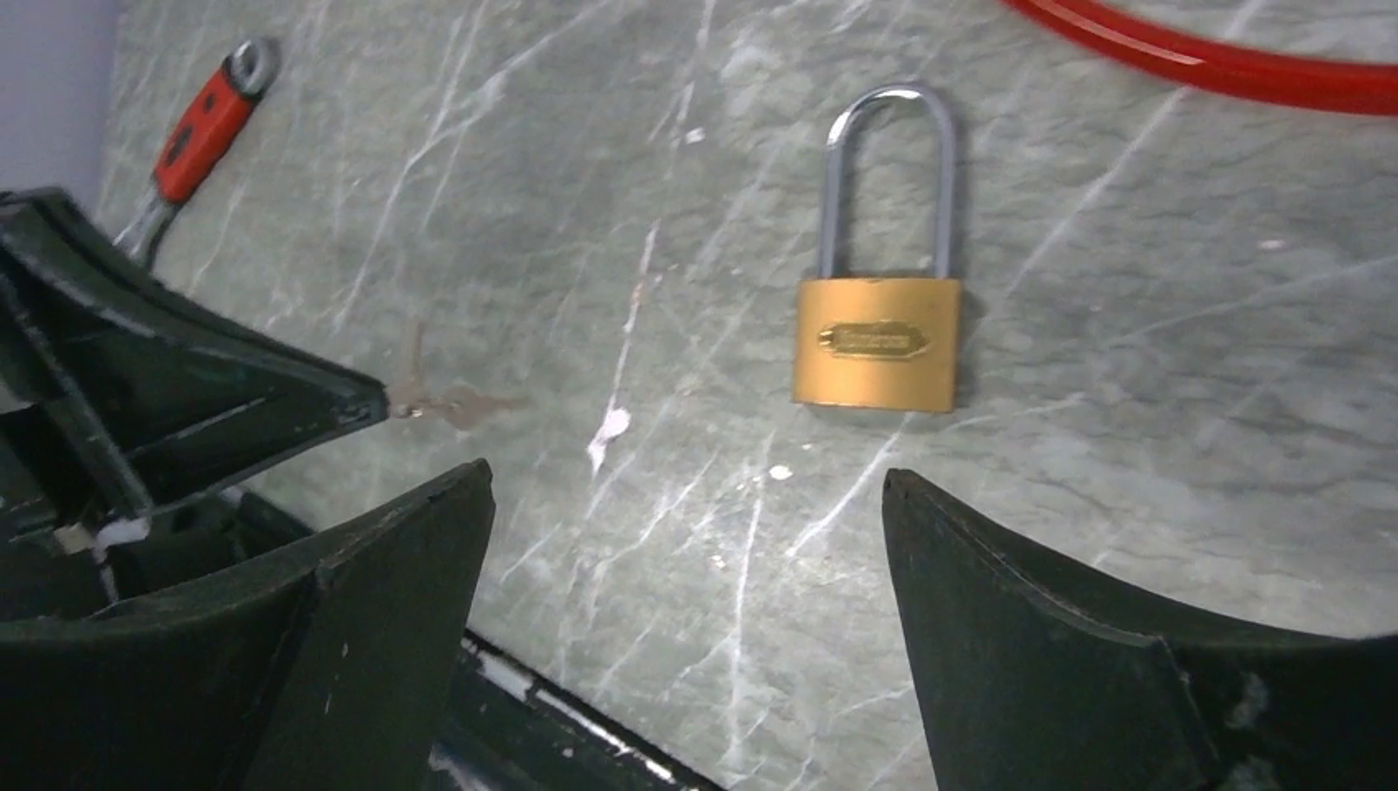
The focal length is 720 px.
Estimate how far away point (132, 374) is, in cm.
22.6
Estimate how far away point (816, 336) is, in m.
0.257
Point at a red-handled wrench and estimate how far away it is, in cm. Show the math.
Location: (220, 107)
Opposite edges: (173, 131), (219, 161)
Size in the image = sqrt((219 - 173)**2 + (161 - 131)**2) = 55 px
True size ~ 3.6 cm
Depth = focal length * true size / size in the image = 720 * 3.6 / 55 = 47.1 cm
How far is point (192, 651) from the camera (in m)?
0.064
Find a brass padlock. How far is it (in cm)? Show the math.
Location: (876, 322)
Opposite edges: (872, 406), (891, 84)
Size in the image = sqrt((891 - 872)**2 + (406 - 84)**2) = 323 px
True size ~ 11.5 cm
Depth = focal length * true size / size in the image = 720 * 11.5 / 323 = 25.6 cm
